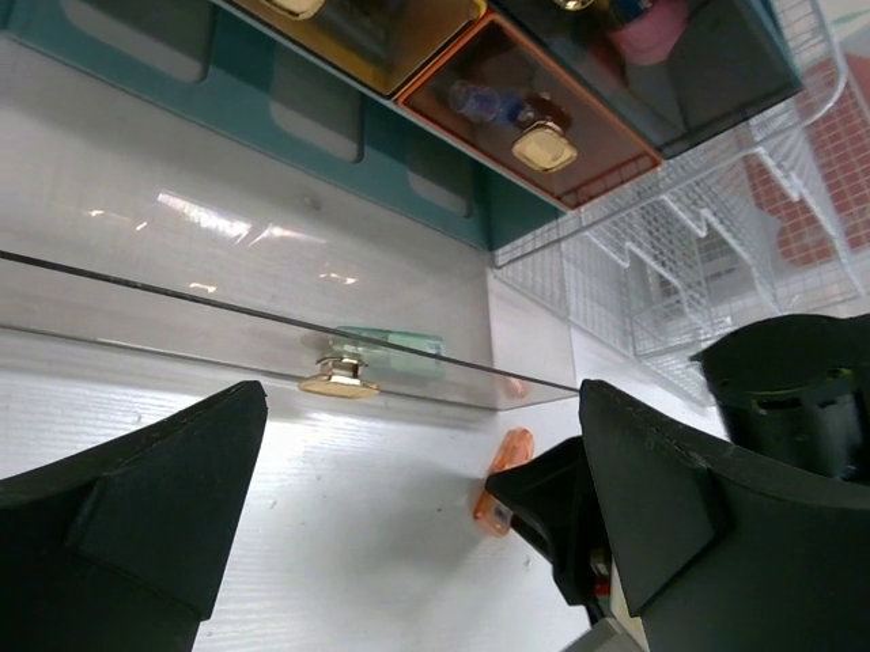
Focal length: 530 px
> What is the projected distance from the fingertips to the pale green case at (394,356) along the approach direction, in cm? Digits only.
7.3
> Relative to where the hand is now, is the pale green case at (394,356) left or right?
left
